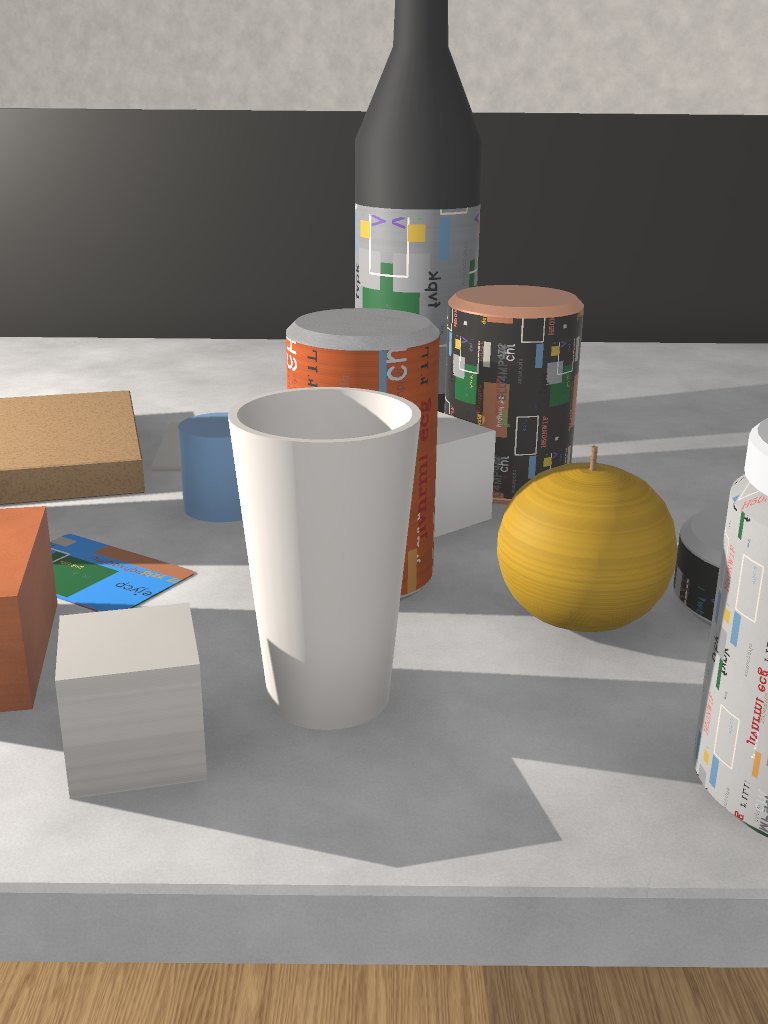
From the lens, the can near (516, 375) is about 55.5 centimeters away.
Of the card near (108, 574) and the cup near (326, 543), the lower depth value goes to the cup.
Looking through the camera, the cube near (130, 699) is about 33.4 centimeters away.
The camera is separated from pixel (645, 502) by 42.2 centimeters.
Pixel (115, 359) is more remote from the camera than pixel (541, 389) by 32.8 centimeters.
